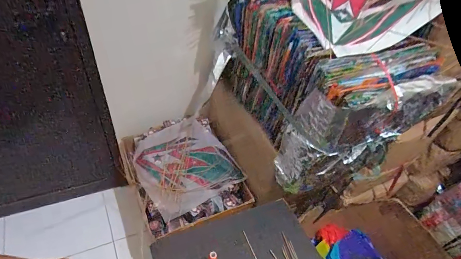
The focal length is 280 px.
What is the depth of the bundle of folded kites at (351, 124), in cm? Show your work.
Edges: (275, 178), (436, 51)
Physical size: about 60.4 cm
Apparent size = sqrt((436 - 275)^2 + (178 - 51)^2) = 205 px
Depth = focal length * physical size / apparent size = 280 * 60.4 / 205 = 82.5 cm
